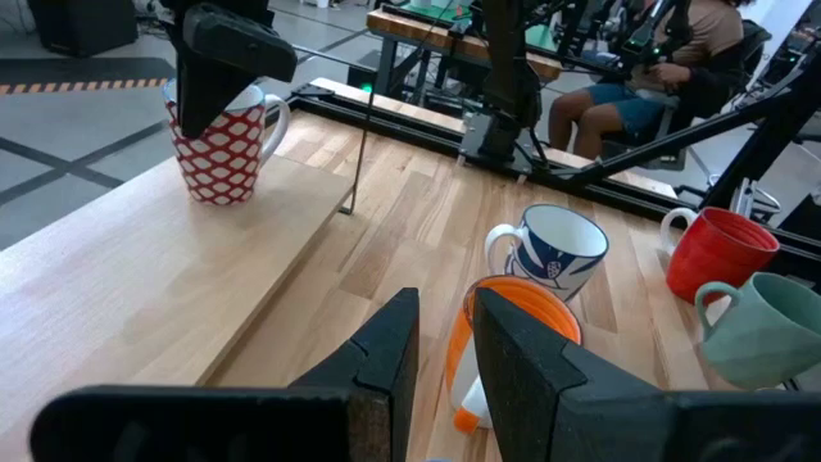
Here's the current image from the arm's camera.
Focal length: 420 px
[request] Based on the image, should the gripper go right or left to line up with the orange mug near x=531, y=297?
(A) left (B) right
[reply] B
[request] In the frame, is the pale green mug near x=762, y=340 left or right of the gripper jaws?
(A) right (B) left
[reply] A
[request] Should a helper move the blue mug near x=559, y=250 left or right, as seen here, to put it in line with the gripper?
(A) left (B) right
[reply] A
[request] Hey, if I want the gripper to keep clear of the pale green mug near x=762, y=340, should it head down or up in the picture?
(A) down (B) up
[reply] B
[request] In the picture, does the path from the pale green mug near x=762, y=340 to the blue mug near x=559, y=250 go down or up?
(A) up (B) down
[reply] A
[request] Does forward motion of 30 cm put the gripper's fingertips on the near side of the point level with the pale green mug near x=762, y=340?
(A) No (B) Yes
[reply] A
